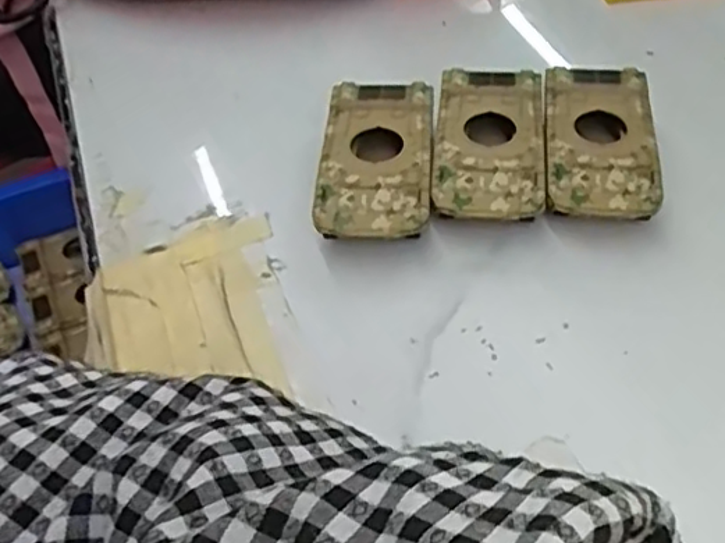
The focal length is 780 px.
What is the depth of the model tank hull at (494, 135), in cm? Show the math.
Edge pixels: (488, 71), (488, 220)
True size: about 7.0 cm
Apparent size = 220 - 71 = 149 px
Depth = focal length * true size / apparent size = 780 * 7.0 / 149 = 36.6 cm
